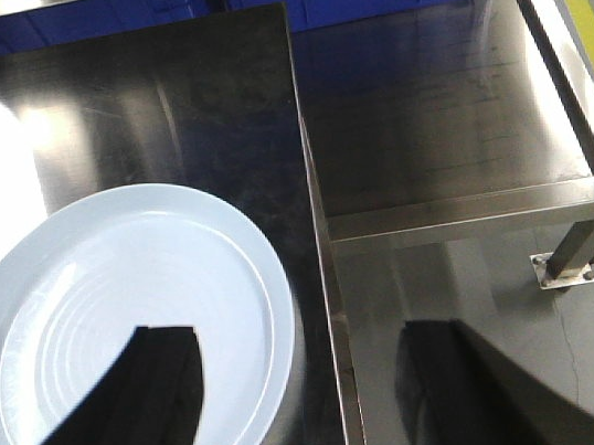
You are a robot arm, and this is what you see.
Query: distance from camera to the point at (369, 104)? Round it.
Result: About 35 inches
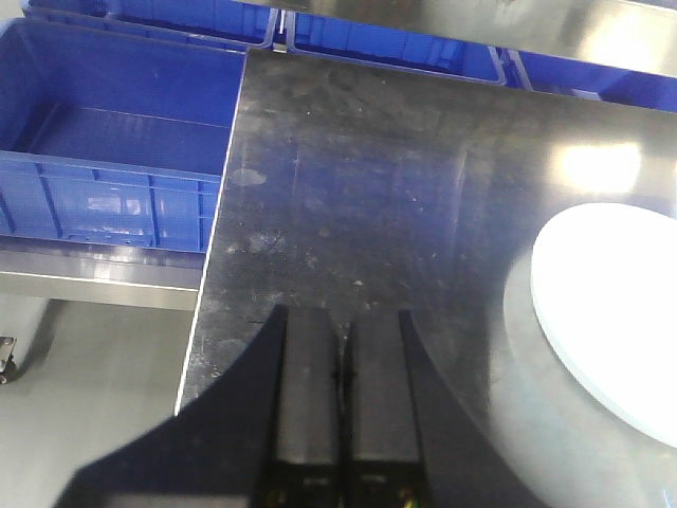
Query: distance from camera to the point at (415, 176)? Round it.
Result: About 16 inches
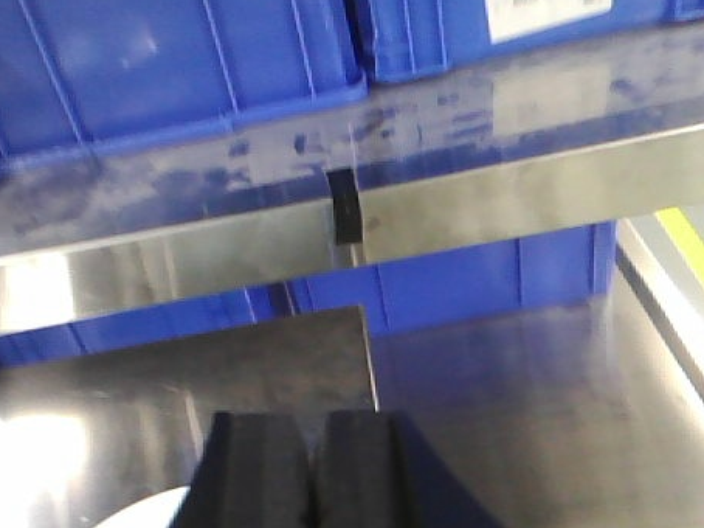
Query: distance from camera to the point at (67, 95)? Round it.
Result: About 24 inches
